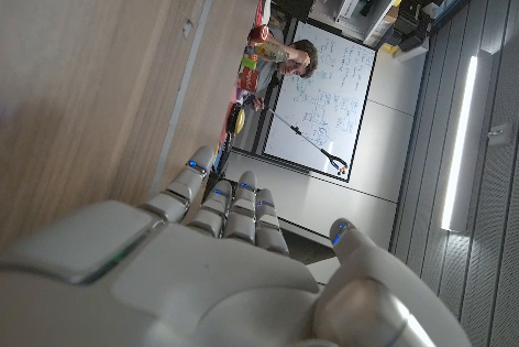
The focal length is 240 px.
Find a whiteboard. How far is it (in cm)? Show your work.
Location: (320, 104)
Endpoints: (305, 167), (341, 36)
Size in the image = sqrt((341 - 305)^2 + (167 - 36)^2) = 136 px
Physical size: about 116.2 cm
Distance from the camera = focal length * physical size / size in the image = 240 * 116.2 / 136 = 205.1 cm
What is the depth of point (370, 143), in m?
2.489
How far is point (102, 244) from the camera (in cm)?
6.0
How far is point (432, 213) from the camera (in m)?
2.004
